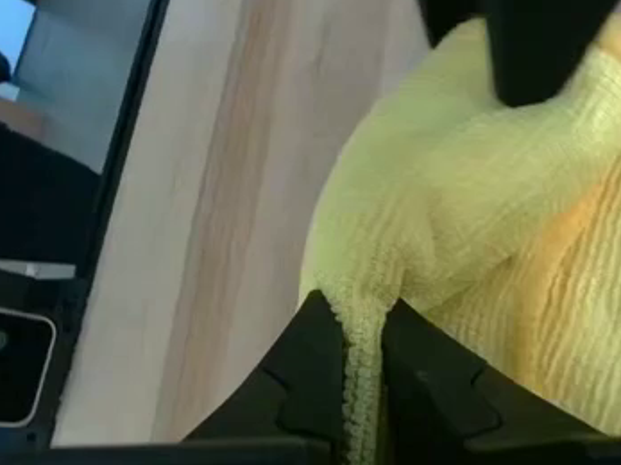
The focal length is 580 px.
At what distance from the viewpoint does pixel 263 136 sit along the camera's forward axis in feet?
0.586

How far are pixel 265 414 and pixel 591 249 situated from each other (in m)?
0.069

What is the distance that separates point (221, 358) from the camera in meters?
0.163

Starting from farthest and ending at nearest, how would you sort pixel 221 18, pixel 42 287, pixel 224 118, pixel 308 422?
1. pixel 42 287
2. pixel 221 18
3. pixel 224 118
4. pixel 308 422

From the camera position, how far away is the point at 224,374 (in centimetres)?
16.0

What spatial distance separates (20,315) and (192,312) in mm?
101

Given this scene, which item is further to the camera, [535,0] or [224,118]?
[224,118]

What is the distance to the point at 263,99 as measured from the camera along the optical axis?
7.24 inches

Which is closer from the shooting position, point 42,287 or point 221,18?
point 221,18

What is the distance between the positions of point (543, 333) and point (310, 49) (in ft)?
0.370

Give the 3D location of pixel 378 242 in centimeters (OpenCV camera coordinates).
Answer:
(1.1, 0.2, 9.5)

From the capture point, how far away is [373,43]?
0.523 ft

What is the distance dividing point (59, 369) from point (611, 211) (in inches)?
7.99

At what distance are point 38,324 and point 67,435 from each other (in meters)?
0.052

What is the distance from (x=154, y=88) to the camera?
9.27 inches

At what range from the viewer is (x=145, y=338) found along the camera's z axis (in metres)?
0.190

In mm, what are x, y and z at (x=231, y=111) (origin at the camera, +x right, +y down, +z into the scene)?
(-26, -40, 194)

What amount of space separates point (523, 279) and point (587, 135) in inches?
1.11

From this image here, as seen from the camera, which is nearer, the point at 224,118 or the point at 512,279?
the point at 512,279

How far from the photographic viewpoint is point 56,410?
0.720 ft

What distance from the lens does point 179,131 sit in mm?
213

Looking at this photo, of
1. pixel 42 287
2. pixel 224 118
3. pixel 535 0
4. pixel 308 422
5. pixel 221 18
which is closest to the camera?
pixel 308 422

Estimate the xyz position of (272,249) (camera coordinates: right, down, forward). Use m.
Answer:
(-0.010, 0.005, 0.162)
